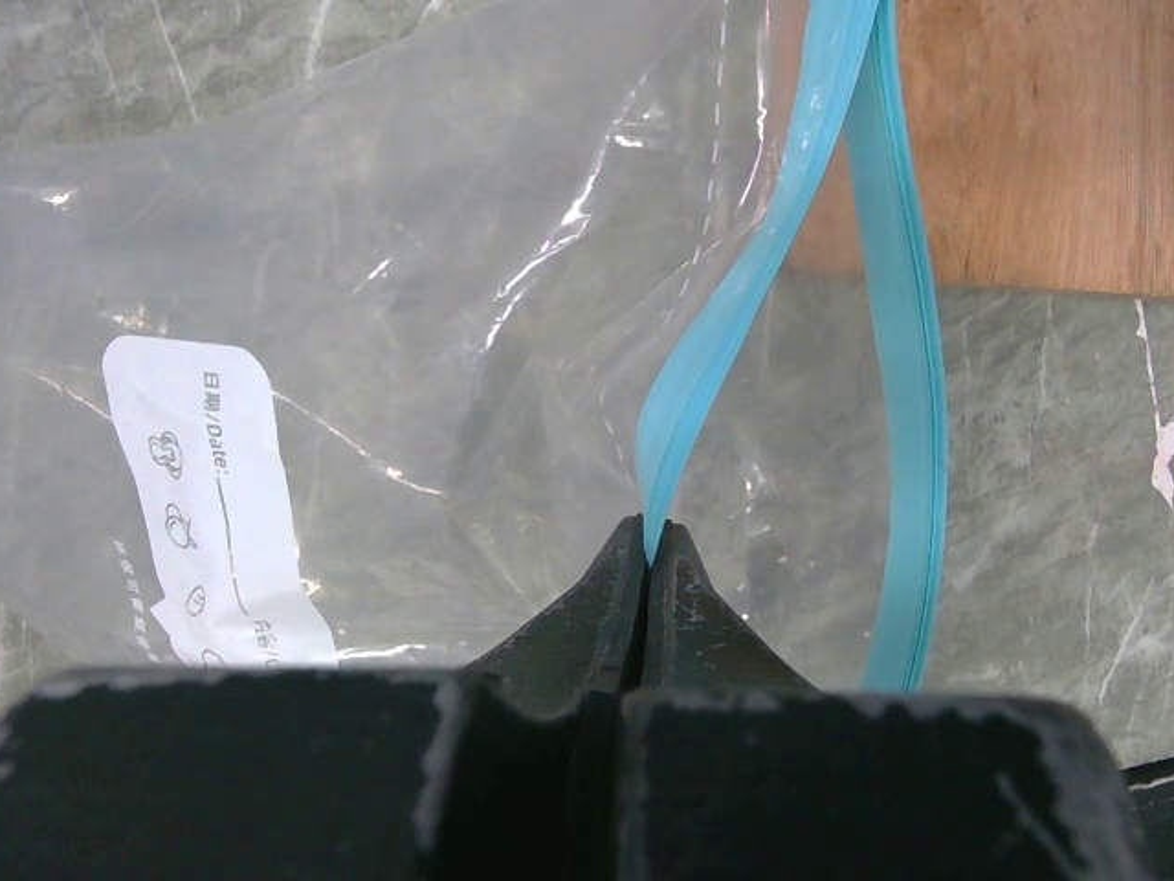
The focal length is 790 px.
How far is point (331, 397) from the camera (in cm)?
28.3
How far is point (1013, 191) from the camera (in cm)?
27.1
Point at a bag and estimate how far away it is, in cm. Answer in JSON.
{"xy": [301, 322], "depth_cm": 27.9}
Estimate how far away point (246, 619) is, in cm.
29.2
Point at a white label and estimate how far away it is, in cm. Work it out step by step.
Pixel: (193, 413)
Endpoints: (145, 521), (284, 487)
Apparent span = sqrt((284 - 145)^2 + (521 - 487)^2) = 143 px
Actual span: about 5.3 cm
Distance from the camera = focal length * actual span / apparent span = 790 * 5.3 / 143 = 29.3 cm
